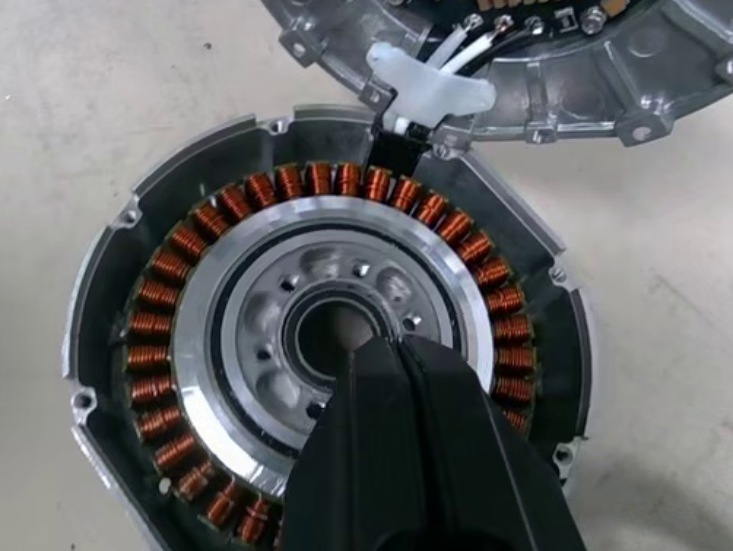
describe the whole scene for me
An opened motor sits on a pale, slightly scuffed surface, with its copper coils and silver metal centre exposed. Black gripper fingers reach in from the bottom and cover part of it. Another grey metal part is partly in view at the top right, with wires and a blob of white material near where the two parts meet.
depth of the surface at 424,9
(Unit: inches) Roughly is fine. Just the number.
4
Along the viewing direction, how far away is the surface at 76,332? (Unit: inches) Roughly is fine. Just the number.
4
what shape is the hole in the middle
It's round.
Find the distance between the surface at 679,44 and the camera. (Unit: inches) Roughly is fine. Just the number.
4
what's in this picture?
An opened electric motor with copper windings in a grey metal housing, with black gripper fingers in front of it.
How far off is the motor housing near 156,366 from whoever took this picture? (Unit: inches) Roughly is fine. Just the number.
4
